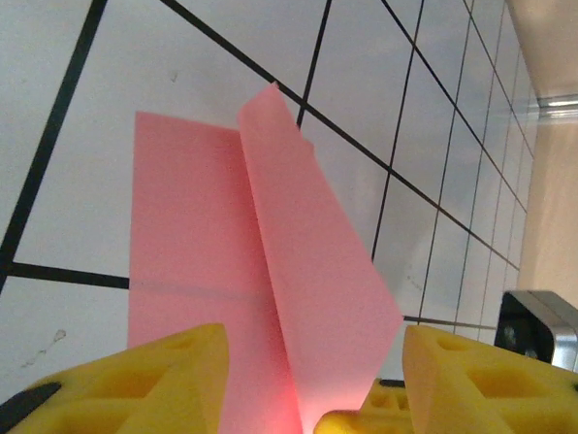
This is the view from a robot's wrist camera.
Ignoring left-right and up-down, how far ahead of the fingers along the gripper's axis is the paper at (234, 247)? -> 0.072 metres
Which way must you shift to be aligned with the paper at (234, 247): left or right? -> left
